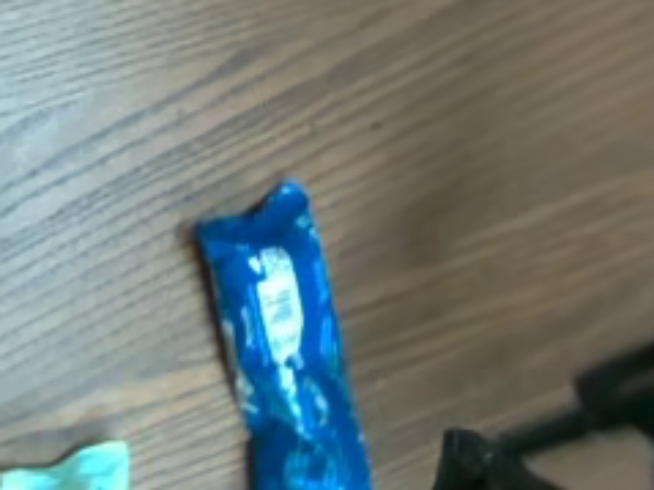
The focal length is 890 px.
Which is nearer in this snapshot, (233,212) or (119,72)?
(119,72)

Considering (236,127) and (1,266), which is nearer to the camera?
(1,266)

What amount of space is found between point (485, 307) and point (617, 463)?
0.11m

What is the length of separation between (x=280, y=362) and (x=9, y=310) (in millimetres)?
117

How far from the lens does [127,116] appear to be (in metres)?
0.37

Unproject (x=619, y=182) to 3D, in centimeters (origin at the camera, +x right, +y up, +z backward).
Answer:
(15.2, 3.5, -50.4)

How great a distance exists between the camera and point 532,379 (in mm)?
482

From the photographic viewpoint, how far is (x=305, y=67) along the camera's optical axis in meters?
0.41

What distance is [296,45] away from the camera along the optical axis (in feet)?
1.35

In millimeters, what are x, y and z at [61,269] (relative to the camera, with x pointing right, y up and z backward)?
(-112, -11, -364)

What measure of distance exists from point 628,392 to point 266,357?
6.41 inches

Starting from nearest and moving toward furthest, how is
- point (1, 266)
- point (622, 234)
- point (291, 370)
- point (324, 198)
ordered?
point (1, 266)
point (291, 370)
point (324, 198)
point (622, 234)

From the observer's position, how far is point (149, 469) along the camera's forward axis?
38.7cm

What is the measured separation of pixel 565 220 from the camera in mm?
488

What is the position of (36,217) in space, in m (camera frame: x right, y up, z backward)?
(-0.121, 0.011, -0.358)

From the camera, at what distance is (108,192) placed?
371 millimetres

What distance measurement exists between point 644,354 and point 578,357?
0.14 metres

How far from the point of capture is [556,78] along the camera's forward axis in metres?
0.48

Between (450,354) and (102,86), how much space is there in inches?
8.45

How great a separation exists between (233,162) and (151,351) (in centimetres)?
9.1

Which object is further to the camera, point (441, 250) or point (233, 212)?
point (441, 250)

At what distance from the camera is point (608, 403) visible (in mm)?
269

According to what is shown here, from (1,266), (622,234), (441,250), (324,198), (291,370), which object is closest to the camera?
(1,266)
